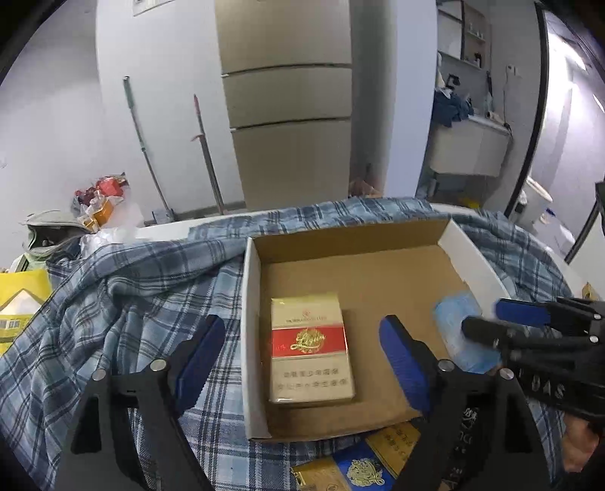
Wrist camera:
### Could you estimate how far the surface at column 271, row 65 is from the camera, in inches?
Approx. 26.0in.

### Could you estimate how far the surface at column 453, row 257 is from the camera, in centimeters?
Approx. 23.8cm.

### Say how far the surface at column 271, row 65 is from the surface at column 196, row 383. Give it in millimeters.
Approx. 975mm.

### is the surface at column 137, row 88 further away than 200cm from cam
Nope.

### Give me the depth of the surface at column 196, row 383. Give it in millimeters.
Approx. 72mm.

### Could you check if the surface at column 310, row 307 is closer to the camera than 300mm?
Yep.

